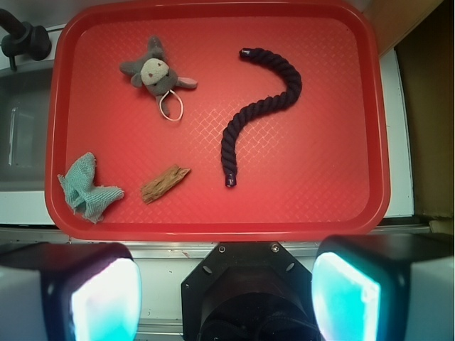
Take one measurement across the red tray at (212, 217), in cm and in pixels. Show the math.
Physical size ~ 40.9 cm
Opposite edges: (49, 120), (384, 120)
Size in pixels = 384 - 49 = 335 px
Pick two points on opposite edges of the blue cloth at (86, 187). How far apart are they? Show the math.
Physical size ~ 6.7 cm
Opposite edges: (70, 167), (105, 209)
Size in pixels = sqrt((105 - 70)**2 + (209 - 167)**2) = 55 px
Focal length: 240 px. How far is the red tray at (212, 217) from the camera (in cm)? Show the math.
Distance = focal length * physical size / size in pixels = 240 * 40.9 / 335 = 29.3 cm
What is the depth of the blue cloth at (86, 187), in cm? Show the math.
Distance = focal length * physical size / size in pixels = 240 * 6.7 / 55 = 29.2 cm
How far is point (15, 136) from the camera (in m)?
0.29
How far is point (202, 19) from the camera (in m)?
0.30
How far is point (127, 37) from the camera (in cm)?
29.8
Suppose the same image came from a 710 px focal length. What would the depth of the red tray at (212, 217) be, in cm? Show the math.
Distance = focal length * physical size / size in pixels = 710 * 40.9 / 335 = 86.7 cm
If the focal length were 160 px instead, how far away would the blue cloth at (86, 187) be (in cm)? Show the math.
Distance = focal length * physical size / size in pixels = 160 * 6.7 / 55 = 19.5 cm
